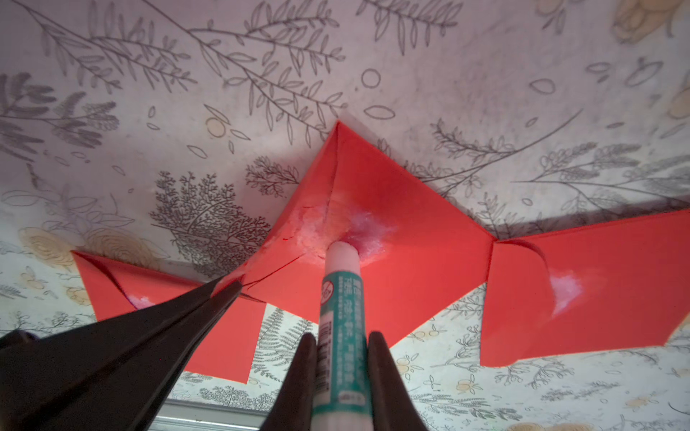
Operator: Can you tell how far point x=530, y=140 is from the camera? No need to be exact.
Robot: Judging by eye, point x=530, y=140 is 4 in from the camera.
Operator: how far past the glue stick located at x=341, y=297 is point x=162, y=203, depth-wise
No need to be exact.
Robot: Seen from the camera, point x=162, y=203 lies further off than the glue stick located at x=341, y=297 by about 1 in.
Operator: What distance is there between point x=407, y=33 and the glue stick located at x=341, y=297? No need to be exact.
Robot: The estimated distance from the glue stick located at x=341, y=297 to point x=407, y=33 is 4 in.
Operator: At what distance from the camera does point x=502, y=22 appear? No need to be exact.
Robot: Relative to the camera, point x=502, y=22 sits at a depth of 3 in.
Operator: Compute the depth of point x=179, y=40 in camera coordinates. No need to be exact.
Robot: The distance from the camera to point x=179, y=40 is 3 in.
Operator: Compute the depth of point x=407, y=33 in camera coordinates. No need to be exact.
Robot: Point x=407, y=33 has a depth from the camera of 3 in.
